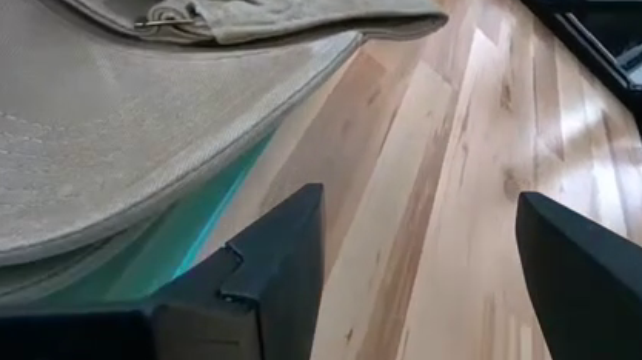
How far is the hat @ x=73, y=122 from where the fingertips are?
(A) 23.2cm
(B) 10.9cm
B
